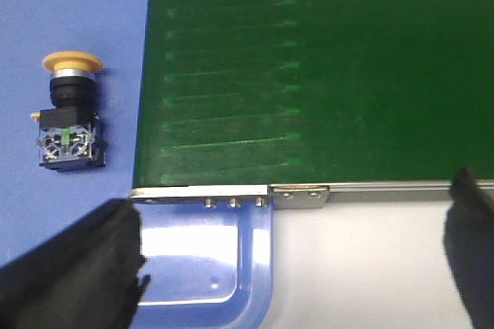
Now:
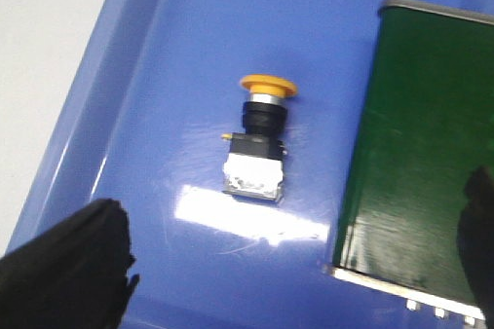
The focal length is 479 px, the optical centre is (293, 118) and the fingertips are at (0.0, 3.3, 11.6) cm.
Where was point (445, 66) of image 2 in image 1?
[208, 0]
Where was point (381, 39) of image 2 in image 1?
out of view
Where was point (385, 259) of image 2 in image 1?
[181, 171]
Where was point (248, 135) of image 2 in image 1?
[56, 109]
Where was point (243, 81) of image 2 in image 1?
[43, 62]
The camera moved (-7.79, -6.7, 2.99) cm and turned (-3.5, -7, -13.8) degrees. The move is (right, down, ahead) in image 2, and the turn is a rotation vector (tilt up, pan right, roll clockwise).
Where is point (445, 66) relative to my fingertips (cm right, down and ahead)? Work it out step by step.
Match in image 1: (208, 0)
Lens distortion: small
Corrected for the turn = (208, 0) rotated by (3.5, 7, 13.8) degrees = (300, -40)
Disparity in x = 300 - 445 = -145 px
Pixels from centre = 300 - 293 = 7 px
Depth = (focal length · move right - pixels from centre · move ahead) / disparity = (479 · (-7.79) - 7 · 2.99) / (-145) = (-3731.41 - 20.93) / (-145) = -3752.34 / (-145) = 25.9 cm
Right of the camera = (x - centre x) · depth / focal length = (445 - 293) · 25.9 / 479 = 8.2 cm
Down from the camera = (y - centre y) · depth / focal length = (66 - 118) · 25.9 / 479 = -2.8 cm
From the fingertips = (right, down, depth) - fingertips = (8.2, -2.8, 25.9) - (0.0, 3.3, 11.6) = (8.2, -6.1, 14.3) cm
If I closed now, would that point be between the fingertips? no
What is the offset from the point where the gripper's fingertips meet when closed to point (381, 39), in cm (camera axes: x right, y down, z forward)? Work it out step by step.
Match in image 1: out of view, so can't triangulate
Estimated depth ≈ 26.8 cm
Right of the camera = (x - centre x) · depth / focal length = (381 - 293) · 26.8 / 479 = 4.9 cm
Down from the camera = (y - centre y) · depth / focal length = (39 - 118) · 26.8 / 479 = -4.4 cm
From the fingertips = (right, down, depth) - fingertips = (4.9, -4.4, 26.8) - (0.0, 3.3, 11.6) = (4.9, -7.7, 15.2) cm
If I closed now, would that point be between the fingertips? no
